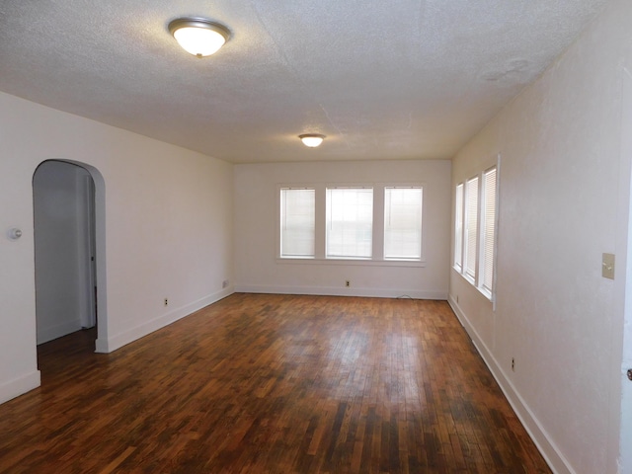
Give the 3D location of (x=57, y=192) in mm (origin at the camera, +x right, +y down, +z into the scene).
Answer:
(-3357, -584, 5141)

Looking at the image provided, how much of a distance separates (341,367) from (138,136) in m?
3.74

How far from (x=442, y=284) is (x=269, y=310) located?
10.7 ft

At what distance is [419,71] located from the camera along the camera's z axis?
2812 mm

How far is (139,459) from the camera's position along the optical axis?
254cm

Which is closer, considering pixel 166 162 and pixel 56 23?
pixel 56 23

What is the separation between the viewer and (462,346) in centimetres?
476

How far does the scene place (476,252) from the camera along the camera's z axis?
16.0 feet

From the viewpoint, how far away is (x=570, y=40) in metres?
2.30

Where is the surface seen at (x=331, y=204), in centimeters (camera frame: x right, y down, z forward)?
(30, -63, 775)

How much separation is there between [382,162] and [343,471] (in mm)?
5876

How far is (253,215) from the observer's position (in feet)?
26.2

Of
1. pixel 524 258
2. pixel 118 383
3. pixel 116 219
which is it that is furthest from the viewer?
pixel 116 219

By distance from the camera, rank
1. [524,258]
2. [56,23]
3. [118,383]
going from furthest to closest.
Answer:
[118,383], [524,258], [56,23]

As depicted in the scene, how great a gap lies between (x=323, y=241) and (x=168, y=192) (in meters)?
3.17

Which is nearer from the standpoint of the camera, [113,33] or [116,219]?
[113,33]

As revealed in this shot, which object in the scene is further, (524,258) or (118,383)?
(118,383)

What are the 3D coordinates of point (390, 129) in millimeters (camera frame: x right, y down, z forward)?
(896, -1288, 4754)

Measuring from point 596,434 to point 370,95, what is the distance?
277cm

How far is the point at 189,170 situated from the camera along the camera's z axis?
20.4 ft

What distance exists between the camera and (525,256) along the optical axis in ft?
10.2

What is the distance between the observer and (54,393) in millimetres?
3484

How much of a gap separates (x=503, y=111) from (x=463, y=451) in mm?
2983
